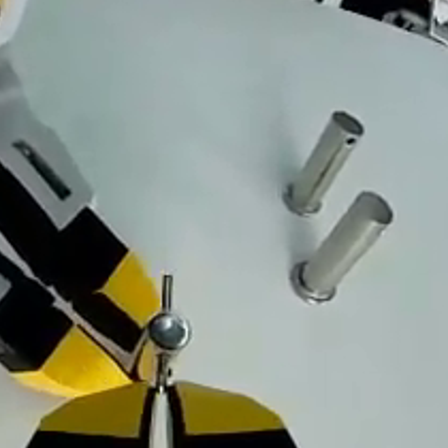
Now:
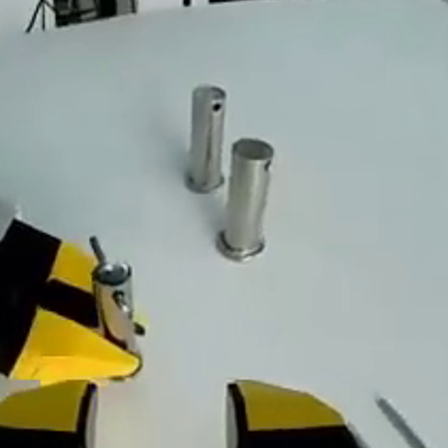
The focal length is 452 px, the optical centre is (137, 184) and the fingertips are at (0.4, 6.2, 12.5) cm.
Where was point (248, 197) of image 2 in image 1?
[346, 249]
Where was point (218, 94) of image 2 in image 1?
[356, 129]
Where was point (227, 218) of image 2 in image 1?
[313, 255]
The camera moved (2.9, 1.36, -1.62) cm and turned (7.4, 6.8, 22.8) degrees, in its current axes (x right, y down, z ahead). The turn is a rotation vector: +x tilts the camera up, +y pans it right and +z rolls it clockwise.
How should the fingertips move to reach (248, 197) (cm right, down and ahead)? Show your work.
In image 1: (346, 249)
Lens distortion: too large to triangulate
Depth: about 21.4 cm
Right of the camera = (x - centre x) * depth / focal length = (248 - 137) * 21.4 / 452 = 5.3 cm
Down from the camera = (y - centre y) * depth / focal length = (197 - 184) * 21.4 / 452 = 0.6 cm
From the fingertips = (right, down, depth) - fingertips = (5.3, 0.6, 21.4) - (0.4, 6.2, 12.5) = (4.9, -5.6, 8.9) cm
If I closed now, would that point be between the fingertips? no
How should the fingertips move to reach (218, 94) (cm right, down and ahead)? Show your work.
In image 1: (356, 129)
Lens distortion: too large to triangulate
Depth: about 25.1 cm
Right of the camera = (x - centre x) * depth / focal length = (218 - 137) * 25.1 / 452 = 4.5 cm
Down from the camera = (y - centre y) * depth / focal length = (94 - 184) * 25.1 / 452 = -5.0 cm
From the fingertips = (right, down, depth) - fingertips = (4.5, -5.0, 25.1) - (0.4, 6.2, 12.5) = (4.1, -11.2, 12.6) cm
If I closed now, would that point be between the fingertips? no
